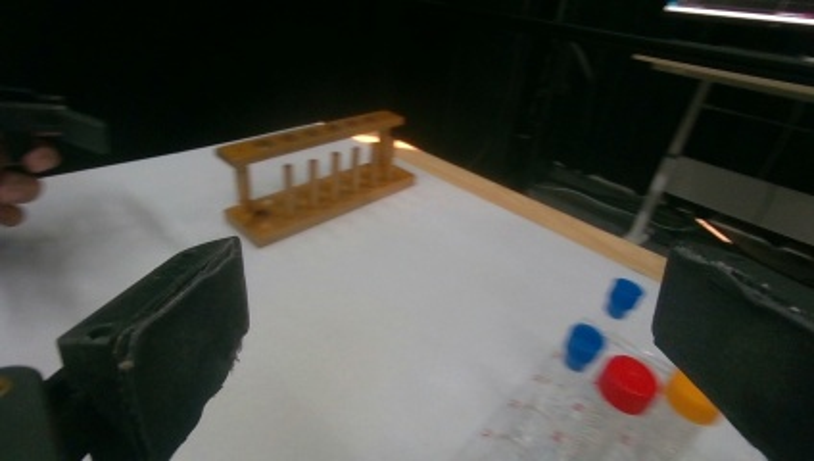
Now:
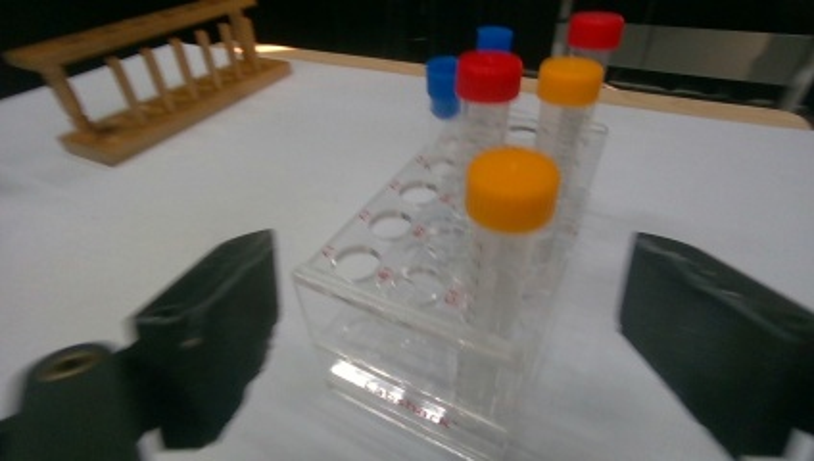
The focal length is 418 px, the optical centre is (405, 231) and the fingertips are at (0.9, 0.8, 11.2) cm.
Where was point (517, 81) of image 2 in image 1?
[651, 398]
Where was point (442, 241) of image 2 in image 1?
out of view
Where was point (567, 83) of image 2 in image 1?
[695, 405]
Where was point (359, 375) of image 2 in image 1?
out of view
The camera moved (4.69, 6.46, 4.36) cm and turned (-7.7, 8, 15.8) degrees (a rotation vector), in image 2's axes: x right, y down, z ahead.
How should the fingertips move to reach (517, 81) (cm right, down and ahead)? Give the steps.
In image 1: (651, 398)
Lens distortion: small
Without the rotation = (651, 398) rotated by (7.7, -8, -15.8) degrees = (597, 270)
Disparity in y = 270 - 81 = 189 px
Pixels from centre = 270 - 231 = 39 px
Depth = (focal length * move down - pixels from centre * move ahead) / disparity = (418 * 6.46 - 39 * 4.36) / 189 = (2700.28 - 170.04) / 189 = 2530.24 / 189 = 13.4 cm
Right of the camera = (x - centre x) * depth / focal length = (517 - 405) * 13.4 / 418 = 3.6 cm
Down from the camera = (y - centre y) * depth / focal length = (81 - 231) * 13.4 / 418 = -4.8 cm
Offset = (right, down, depth) - fingertips = (3.6, -4.8, 13.4) - (0.9, 0.8, 11.2) = (2.7, -5.6, 2.2) cm
If I closed now, would that point be between the fingertips? no
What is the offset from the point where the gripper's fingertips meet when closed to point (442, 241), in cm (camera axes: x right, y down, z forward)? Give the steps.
In image 1: out of view, so can't triangulate
Depth by eye: about 15.7 cm
Right of the camera = (x - centre x) * depth / focal length = (442 - 405) * 15.7 / 418 = 1.4 cm
Down from the camera = (y - centre y) * depth / focal length = (241 - 231) * 15.7 / 418 = 0.4 cm
Offset = (right, down, depth) - fingertips = (1.4, 0.4, 15.7) - (0.9, 0.8, 11.2) = (0.5, -0.4, 4.5) cm
If I closed now, would that point be between the fingertips? no
